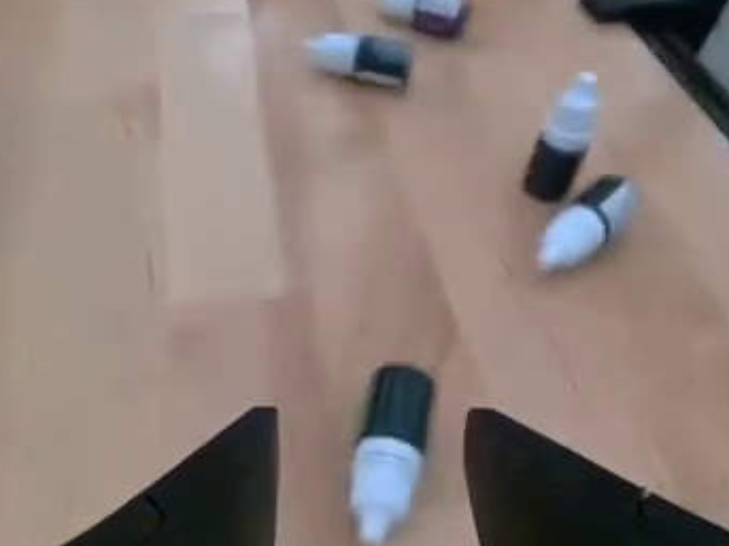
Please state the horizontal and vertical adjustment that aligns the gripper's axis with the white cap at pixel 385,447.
right by 0.008 meters, down by 0.035 meters

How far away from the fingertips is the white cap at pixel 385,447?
0.069 meters

